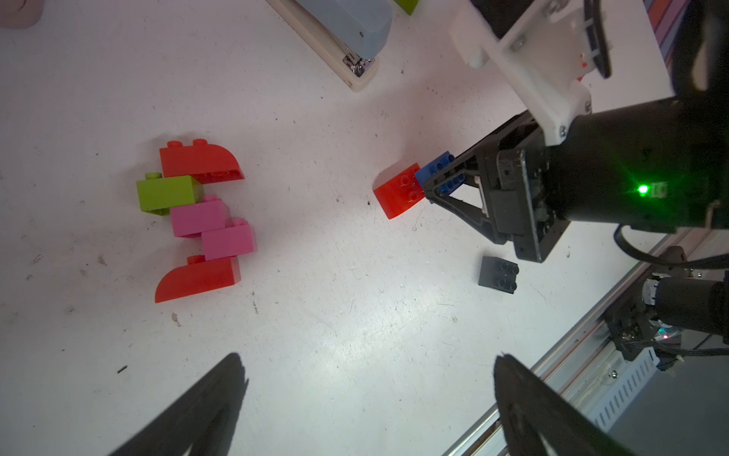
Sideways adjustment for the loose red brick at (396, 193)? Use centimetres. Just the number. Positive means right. 3.0
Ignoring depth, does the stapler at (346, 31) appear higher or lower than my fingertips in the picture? higher
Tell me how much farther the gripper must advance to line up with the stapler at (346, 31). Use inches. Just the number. 7.2
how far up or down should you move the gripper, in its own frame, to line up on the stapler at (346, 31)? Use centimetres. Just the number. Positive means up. 12.5
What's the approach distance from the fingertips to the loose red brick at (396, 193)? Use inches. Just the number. 6.7
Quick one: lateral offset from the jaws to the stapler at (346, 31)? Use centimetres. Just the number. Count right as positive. -1.5
